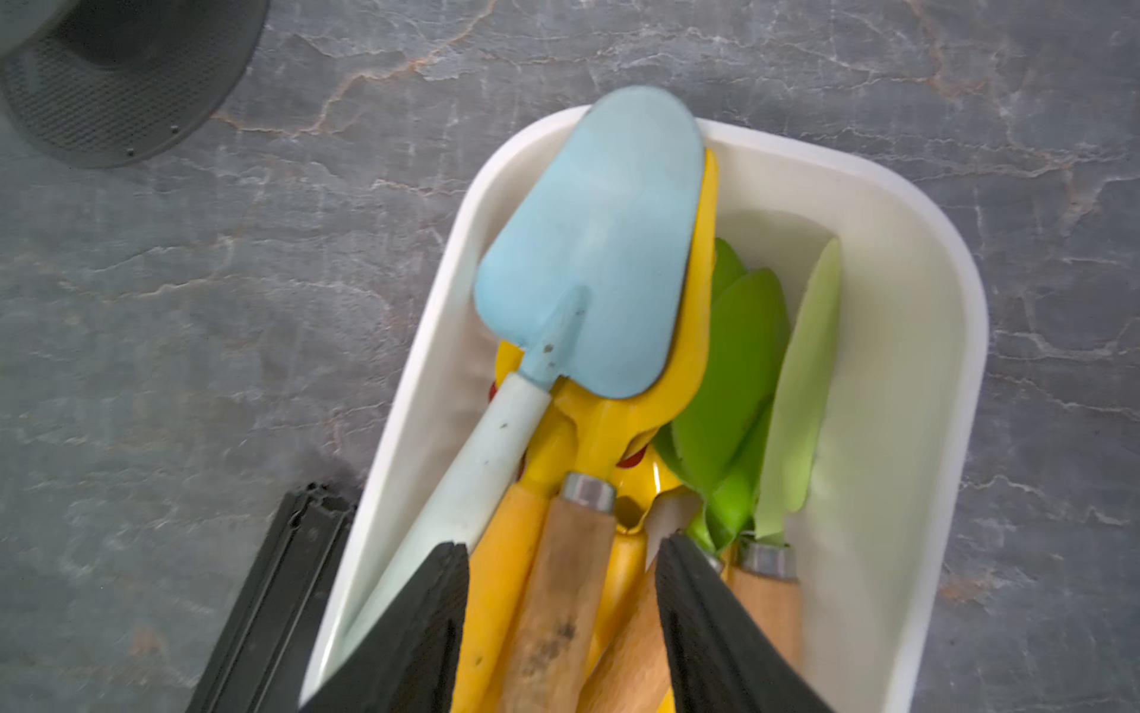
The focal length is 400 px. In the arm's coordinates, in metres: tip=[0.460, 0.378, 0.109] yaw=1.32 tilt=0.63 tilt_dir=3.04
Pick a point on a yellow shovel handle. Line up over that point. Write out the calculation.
Yellow shovel handle: at (502, 587)
Spot straight below the gripper: (572, 541)
Error right in the image ≈ -0.022 m
Error up in the image ≈ -0.015 m
Image right, in the arm's axes = (cos(yaw), sin(yaw)) = (cos(1.32), sin(1.32)) = (0.248, 0.969)
Image up, in the arm's axes = (-sin(yaw), cos(yaw)) = (-0.969, 0.248)
Move = error right × image right + error up × image up = -0.022 × (0.248, 0.969) + (-0.015) × (-0.969, 0.248) = (0.009, -0.025) m
New position = tip + move = (0.460, 0.378) + (0.009, -0.025) = (0.469, 0.353) m
Distance to move = √(0.009² + (-0.025)²) = 0.027 m
Lined up to begin with (within 0.02 m)? 0.027 ≥ 0.02, so no
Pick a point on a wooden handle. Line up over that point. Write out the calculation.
Wooden handle: at (556, 593)
Spot straight below the gripper: (572, 541)
Error right in the image ≈ -0.004 m
Error up in the image ≈ -0.013 m
Image right, in the arm's axes = (cos(yaw), sin(yaw)) = (cos(1.32), sin(1.32)) = (0.248, 0.969)
Image up, in the arm's axes = (-sin(yaw), cos(yaw)) = (-0.969, 0.248)
Move = error right × image right + error up × image up = -0.004 × (0.248, 0.969) + (-0.013) × (-0.969, 0.248) = (0.012, -0.007) m
New position = tip + move = (0.460, 0.378) + (0.012, -0.007) = (0.472, 0.371) m
Distance to move = √(0.012² + (-0.007)²) = 0.014 m
Lined up to begin with (within 0.02 m)? 0.014 < 0.02, so yes
